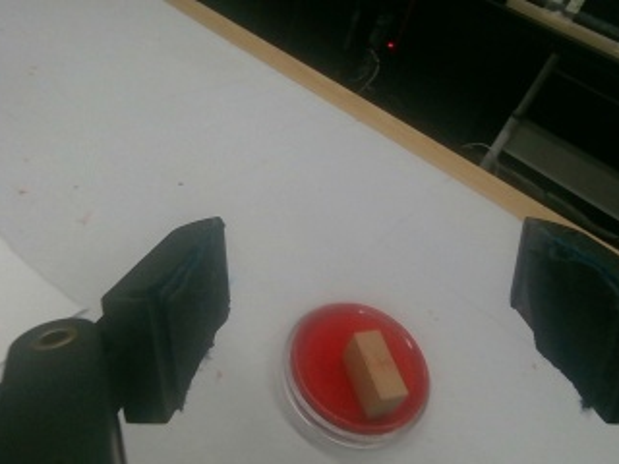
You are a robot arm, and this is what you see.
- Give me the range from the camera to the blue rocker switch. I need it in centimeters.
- This photo doesn't show any blue rocker switch.
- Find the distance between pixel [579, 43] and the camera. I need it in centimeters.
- The range from the camera to pixel [579, 43] is 97.1 cm.
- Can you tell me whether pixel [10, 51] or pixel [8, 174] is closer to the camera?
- Comparing pixel [10, 51] and pixel [8, 174], the smaller distance from the camera belongs to pixel [8, 174].
